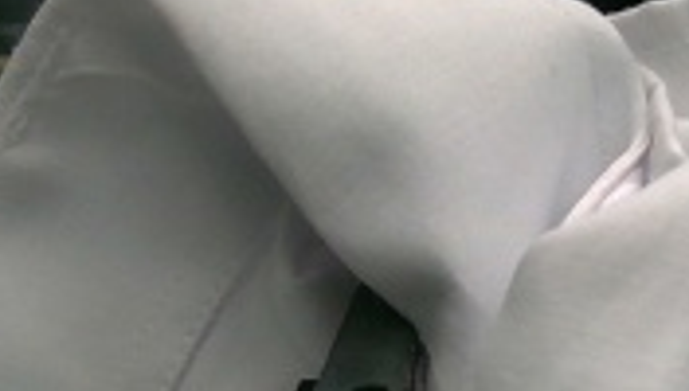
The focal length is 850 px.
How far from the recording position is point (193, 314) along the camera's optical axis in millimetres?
130

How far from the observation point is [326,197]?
0.095 metres

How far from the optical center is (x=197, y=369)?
131 mm

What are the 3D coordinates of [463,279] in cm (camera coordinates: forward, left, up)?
(9.2, -1.3, -0.9)

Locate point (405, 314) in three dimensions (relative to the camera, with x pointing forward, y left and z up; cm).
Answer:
(9.7, -0.7, -1.4)

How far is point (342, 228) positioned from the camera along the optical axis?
95 millimetres

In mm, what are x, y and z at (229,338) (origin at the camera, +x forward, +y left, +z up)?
(130, 17, -22)

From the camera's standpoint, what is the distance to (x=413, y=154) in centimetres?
9.4

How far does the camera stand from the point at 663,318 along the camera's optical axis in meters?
0.070

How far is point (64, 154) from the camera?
0.393 feet

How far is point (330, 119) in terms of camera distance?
0.095 meters

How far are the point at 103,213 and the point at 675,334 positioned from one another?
81mm

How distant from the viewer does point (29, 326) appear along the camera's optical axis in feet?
0.405
